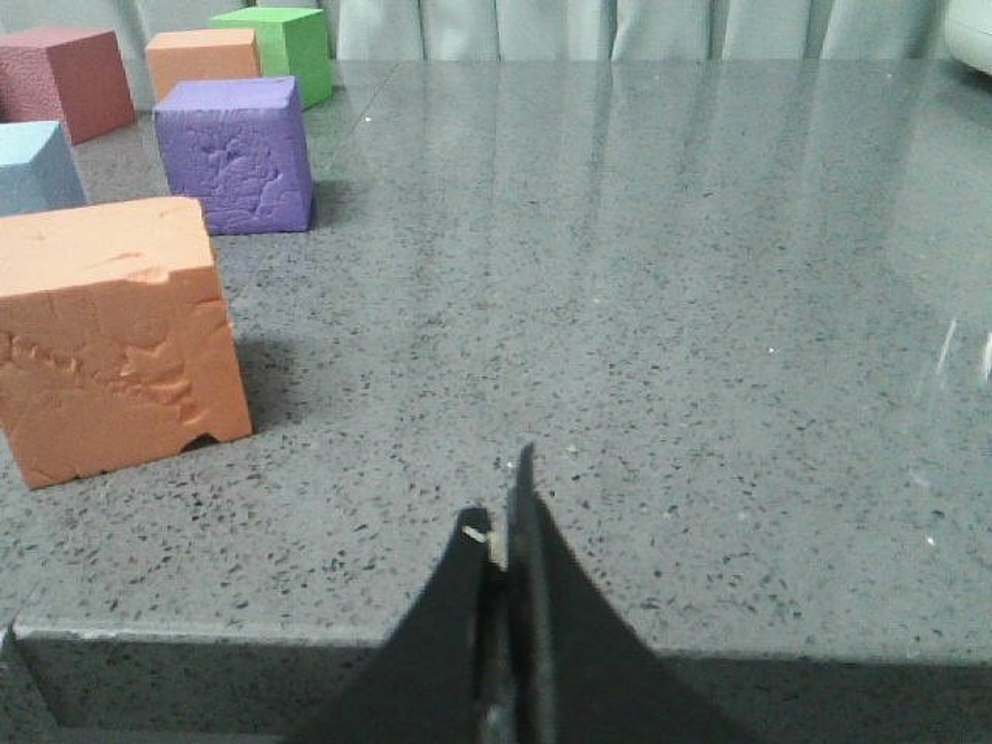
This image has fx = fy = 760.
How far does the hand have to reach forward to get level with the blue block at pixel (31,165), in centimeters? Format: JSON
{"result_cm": 19.4}
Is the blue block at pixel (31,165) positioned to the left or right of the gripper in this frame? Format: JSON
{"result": "left"}
